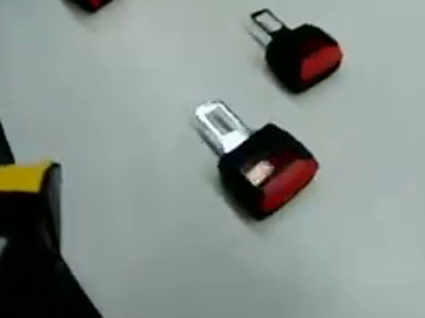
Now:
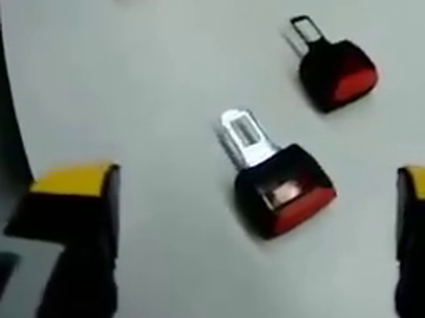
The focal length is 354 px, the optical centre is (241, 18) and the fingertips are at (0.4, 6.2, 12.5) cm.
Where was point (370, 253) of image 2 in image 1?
[367, 221]
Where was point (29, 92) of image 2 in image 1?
[17, 117]
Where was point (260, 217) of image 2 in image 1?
[248, 198]
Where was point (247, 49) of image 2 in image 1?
[213, 47]
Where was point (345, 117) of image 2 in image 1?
[317, 94]
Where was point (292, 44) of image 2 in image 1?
[255, 36]
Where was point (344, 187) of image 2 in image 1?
[327, 160]
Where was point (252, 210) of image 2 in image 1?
[239, 193]
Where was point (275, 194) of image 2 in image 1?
[254, 172]
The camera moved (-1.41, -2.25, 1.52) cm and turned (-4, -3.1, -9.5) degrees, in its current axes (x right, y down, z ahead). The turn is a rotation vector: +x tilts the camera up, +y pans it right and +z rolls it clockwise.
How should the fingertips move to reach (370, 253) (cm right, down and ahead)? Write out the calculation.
Match in image 1: (367, 221)
Lens distortion: too large to triangulate
Depth ≈ 17.9 cm
Right of the camera ≈ 8.3 cm
Down from the camera ≈ 15.1 cm
From the fingertips = (right, down, depth) − fingertips = (8.3, 15.1, 17.9) − (0.4, 6.2, 12.5) = (7.9, 8.9, 5.4) cm
If I closed now, would that point be between the fingertips? no
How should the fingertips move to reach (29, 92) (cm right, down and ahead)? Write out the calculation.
Match in image 1: (17, 117)
Lens distortion: large, but it has little effect on this depth
With the camera's turn undone = (17, 117) rotated by (4, 3.1, 9.5) degrees = (35, 53)
Disparity in y = 53 − 92 = -39 px
Pixels from centre = 53 − 18 = 35 px
Depth = (focal length × move down − pixels from centre × move ahead) / disparity = (354 × (-2.25) − 35 × 1.52) / (-39) = (-796.5 − 53.2) / (-39) = -849.7 / (-39) = 21.8 cm
Right of the camera ≈ -15.3 cm
Down from the camera ≈ 5.3 cm
From the fingertips = (right, down, depth) − fingertips = (-15.3, 5.3, 21.8) − (0.4, 6.2, 12.5) = (-15.7, -0.9, 9.3) cm
If I closed now, would that point be between the fingertips? no
